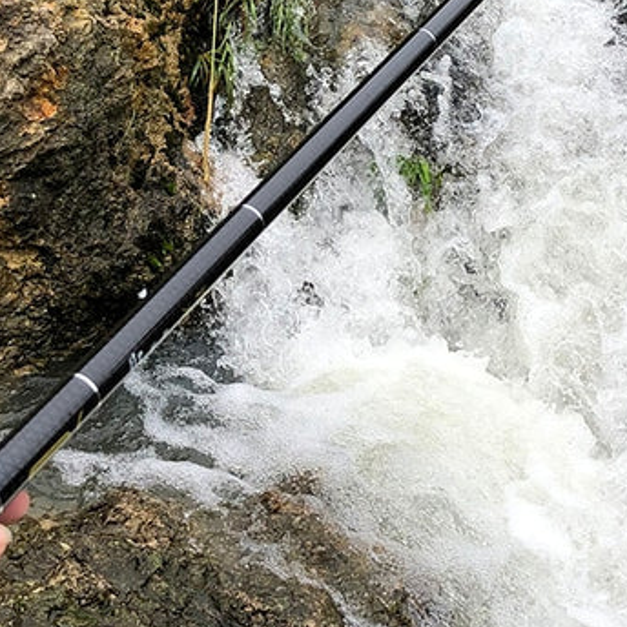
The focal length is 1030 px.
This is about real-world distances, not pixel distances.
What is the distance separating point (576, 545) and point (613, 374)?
70cm

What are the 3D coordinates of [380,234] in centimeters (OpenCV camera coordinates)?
(24, -29, 372)

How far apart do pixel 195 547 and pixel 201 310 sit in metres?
1.14

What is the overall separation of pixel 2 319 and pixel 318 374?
39.3 inches

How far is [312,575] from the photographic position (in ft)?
8.13

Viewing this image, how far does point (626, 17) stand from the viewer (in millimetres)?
4062

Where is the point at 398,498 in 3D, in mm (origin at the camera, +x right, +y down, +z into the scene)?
(224, 478, 2848)

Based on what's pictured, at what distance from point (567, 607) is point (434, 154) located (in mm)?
1707

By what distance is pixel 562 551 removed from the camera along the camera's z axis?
294 centimetres

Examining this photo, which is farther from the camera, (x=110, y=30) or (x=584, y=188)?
(x=584, y=188)

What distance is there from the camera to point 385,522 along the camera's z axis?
9.07 feet

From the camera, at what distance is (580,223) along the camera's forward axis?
3.76 meters

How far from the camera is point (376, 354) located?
11.4ft

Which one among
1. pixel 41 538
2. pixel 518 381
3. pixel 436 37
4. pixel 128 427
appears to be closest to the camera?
pixel 436 37

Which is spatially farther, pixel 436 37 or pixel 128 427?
pixel 128 427

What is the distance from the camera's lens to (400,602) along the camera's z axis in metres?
2.50

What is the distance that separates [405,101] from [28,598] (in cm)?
231

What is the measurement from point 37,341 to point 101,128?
66cm

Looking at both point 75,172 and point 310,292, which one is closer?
point 75,172

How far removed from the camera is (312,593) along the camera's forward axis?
2.42m

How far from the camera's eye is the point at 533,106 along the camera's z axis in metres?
3.95

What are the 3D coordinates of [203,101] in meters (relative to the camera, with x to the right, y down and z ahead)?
(-0.40, -0.76, 3.63)

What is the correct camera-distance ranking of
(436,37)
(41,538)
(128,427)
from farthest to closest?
(128,427) → (41,538) → (436,37)
